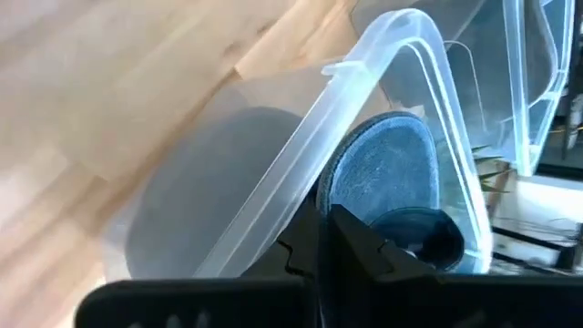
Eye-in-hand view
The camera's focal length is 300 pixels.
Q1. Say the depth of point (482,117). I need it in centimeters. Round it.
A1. Depth: 29 cm.

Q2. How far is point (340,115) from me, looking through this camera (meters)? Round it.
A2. I'd say 0.10 m.

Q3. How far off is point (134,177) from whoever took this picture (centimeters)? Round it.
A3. 19 cm.

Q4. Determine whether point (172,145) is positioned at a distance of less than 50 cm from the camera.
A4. yes

